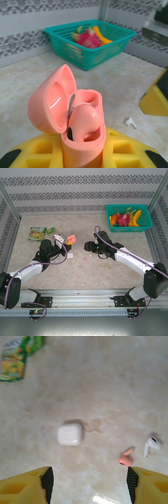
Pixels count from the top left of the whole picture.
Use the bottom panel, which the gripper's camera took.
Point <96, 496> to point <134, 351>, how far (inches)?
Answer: Roughly 10.7in in a straight line.
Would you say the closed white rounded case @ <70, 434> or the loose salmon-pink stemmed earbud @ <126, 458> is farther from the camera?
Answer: I think the closed white rounded case.
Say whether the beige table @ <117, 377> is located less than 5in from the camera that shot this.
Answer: no
